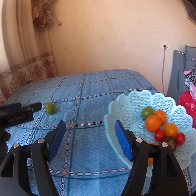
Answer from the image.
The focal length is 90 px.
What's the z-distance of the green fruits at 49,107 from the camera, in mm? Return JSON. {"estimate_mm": 272}
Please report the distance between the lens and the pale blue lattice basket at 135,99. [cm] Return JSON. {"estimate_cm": 23.0}
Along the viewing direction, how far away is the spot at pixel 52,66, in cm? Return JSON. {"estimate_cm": 103.1}
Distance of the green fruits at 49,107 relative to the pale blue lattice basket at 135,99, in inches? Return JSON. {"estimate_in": 10.3}
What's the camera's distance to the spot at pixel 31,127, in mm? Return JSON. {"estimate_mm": 230}
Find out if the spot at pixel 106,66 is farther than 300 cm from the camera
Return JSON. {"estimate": false}
